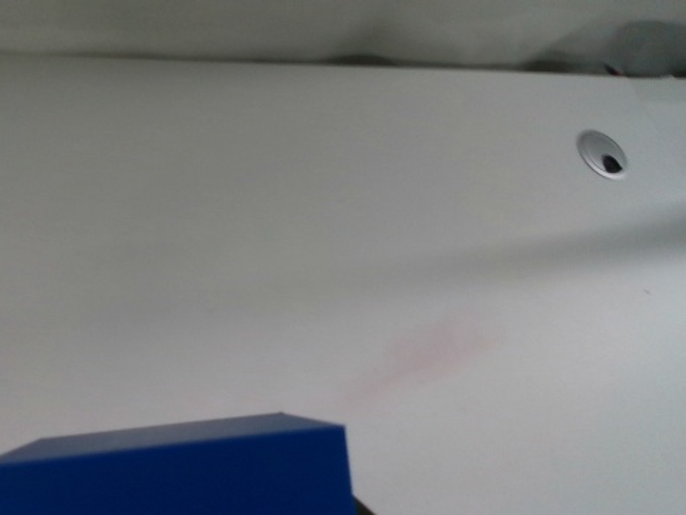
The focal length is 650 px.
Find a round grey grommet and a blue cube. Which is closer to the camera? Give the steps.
Round grey grommet: at (602, 152), depth ≈ 42.9 cm
Blue cube: at (249, 465), depth ≈ 8.8 cm
Comparison: 8.8 < 42.9
Answer: blue cube
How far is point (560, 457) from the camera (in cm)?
36.0
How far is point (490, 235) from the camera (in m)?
0.397
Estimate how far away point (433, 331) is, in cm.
37.4
